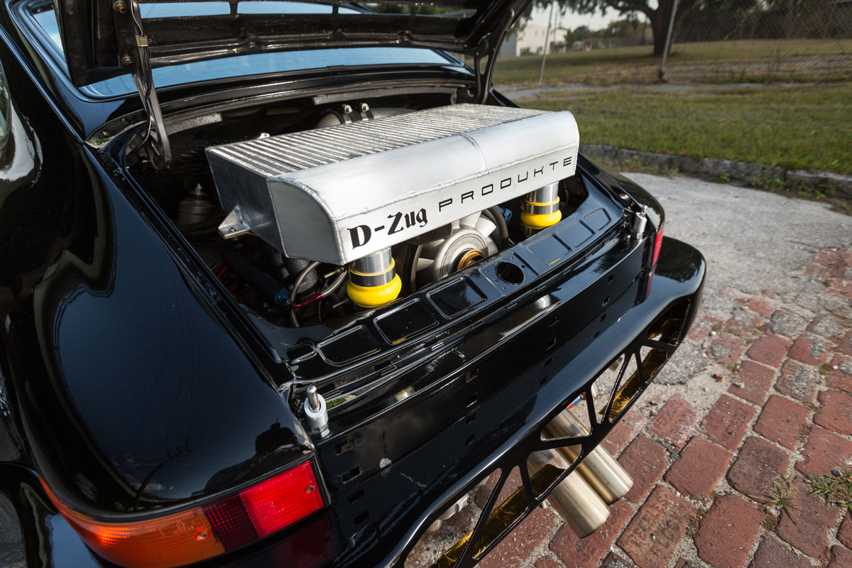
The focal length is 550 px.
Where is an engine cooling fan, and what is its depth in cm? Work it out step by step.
Pixel: (448, 248)
Edges: (399, 273), (503, 221)
Apparent size = √((503 − 399)² + (273 − 221)²) = 116 px
Physical size ≈ 22.2 cm
Depth = focal length × physical size / apparent size = 550 × 22.2 / 116 = 105.3 cm
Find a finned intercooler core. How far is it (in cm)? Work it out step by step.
Pixel: (388, 176)
Edges: (222, 204), (578, 143)
Apparent size = √((578 − 222)² + (204 − 143)²) = 361 px
Physical size ≈ 56.8 cm
Depth = focal length × physical size / apparent size = 550 × 56.8 / 361 = 86.5 cm
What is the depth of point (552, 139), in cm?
101.3
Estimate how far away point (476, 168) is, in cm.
89.5
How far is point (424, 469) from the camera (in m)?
0.81
